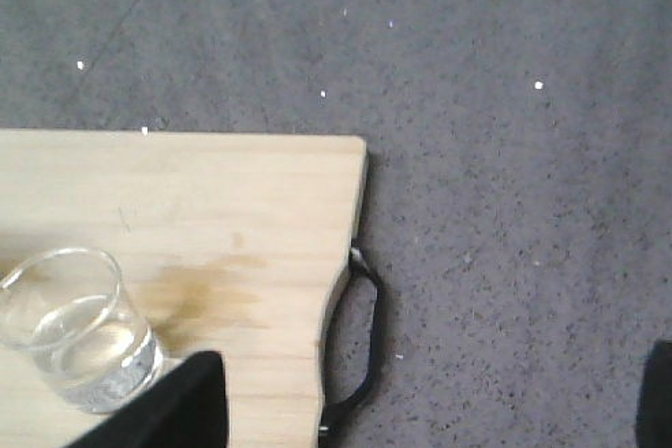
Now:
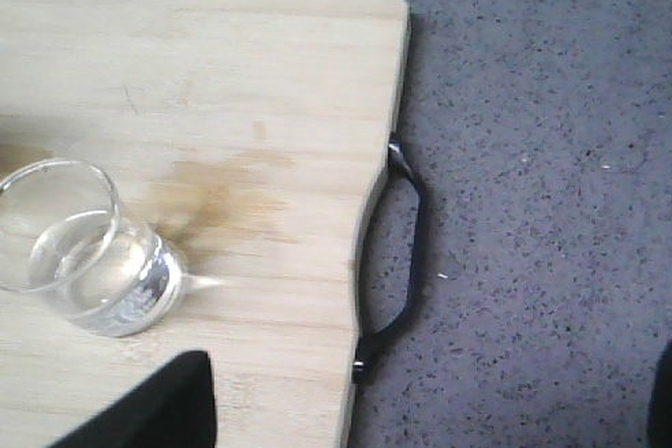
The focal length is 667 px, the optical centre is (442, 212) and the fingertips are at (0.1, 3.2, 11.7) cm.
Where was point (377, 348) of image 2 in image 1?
[341, 417]
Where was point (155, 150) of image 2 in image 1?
[144, 259]
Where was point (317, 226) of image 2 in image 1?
[286, 313]
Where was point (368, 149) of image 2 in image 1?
[332, 251]
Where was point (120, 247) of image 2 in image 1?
[109, 332]
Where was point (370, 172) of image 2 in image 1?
[334, 269]
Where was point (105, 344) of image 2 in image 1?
[87, 421]
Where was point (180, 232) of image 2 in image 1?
[164, 323]
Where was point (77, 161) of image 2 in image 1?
[88, 251]
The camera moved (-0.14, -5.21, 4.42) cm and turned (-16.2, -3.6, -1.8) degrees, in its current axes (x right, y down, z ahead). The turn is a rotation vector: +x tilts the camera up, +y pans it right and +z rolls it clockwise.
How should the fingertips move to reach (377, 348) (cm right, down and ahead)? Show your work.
In image 1: (341, 417)
Lens distortion: small
Without the rotation = (341, 417) rotated by (16.2, 3.6, 1.8) degrees = (384, 219)
Disparity in y = 219 - 348 = -129 px
Pixels from centre = 219 - 212 = 7 px
Depth = (focal length × move down - pixels from centre × move ahead) / disparity = (667 × (-5.21) - 7 × 4.42) / (-129) = (-3475.07 - 30.94) / (-129) = -3506.01 / (-129) = 27.2 cm
Right of the camera = (x - centre x) × depth / focal length = (377 - 442) × 27.2 / 667 = -2.7 cm
Down from the camera = (y - centre y) × depth / focal length = (348 - 212) × 27.2 / 667 = 5.5 cm
From the fingertips = (right, down, depth) - fingertips = (-2.7, 5.5, 27.2) - (0.1, 3.2, 11.7) = (-2.8, 2.3, 15.5) cm
Would the fingertips close on that exact spot? no
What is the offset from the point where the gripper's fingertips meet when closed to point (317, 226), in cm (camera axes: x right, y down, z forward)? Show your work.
In image 1: (286, 313)
Lens distortion: small
Without the rotation = (286, 313) rotated by (16.2, 3.6, 1.8) degrees = (330, 119)
Disparity in y = 119 - 226 = -107 px
Pixels from centre = 119 - 212 = -93 px
Depth = (focal length × move down - pixels from centre × move ahead) / disparity = (667 × (-5.21) - (-93) × 4.42) / (-107) = (-3475.07 - (-411.06)) / (-107) = -3064.01 / (-107) = 28.6 cm
Right of the camera = (x - centre x) × depth / focal length = (317 - 442) × 28.6 / 667 = -5.4 cm
Down from the camera = (y - centre y) × depth / focal length = (226 - 212) × 28.6 / 667 = 0.6 cm
From the fingertips = (right, down, depth) - fingertips = (-5.4, 0.6, 28.6) - (0.1, 3.2, 11.7) = (-5.5, -2.6, 16.9) cm
Would the fingertips close on that exact spot? no
